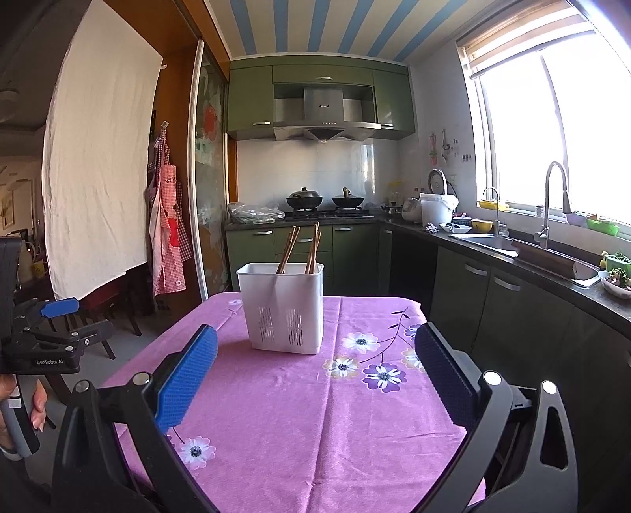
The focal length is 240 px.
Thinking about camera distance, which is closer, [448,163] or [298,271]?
[298,271]

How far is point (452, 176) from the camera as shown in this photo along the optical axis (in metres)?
1.63

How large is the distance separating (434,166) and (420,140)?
31.7 centimetres

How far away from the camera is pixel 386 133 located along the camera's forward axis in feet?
6.86

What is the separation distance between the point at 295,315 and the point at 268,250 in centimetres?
160.8

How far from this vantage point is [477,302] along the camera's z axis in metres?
0.81

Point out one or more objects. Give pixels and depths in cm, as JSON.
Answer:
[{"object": "kitchen counter", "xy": [473, 247], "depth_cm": 84.7}, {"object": "white utensil holder", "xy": [286, 311], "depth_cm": 40.0}]

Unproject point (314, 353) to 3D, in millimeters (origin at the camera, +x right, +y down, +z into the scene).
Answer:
(2, 168, 420)

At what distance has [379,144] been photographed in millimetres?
2344

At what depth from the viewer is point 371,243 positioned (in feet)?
6.59

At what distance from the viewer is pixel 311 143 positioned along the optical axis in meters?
2.28

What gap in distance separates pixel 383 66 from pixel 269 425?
267.8cm

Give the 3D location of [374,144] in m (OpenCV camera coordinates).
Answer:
(0.658, -1.244, 2.342)

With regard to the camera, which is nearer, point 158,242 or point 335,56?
point 158,242

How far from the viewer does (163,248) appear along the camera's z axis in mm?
1227

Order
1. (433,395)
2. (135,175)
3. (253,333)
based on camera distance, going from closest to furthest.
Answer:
(433,395)
(253,333)
(135,175)

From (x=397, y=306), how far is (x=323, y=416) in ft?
1.26

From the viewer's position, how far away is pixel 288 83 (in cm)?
174.8
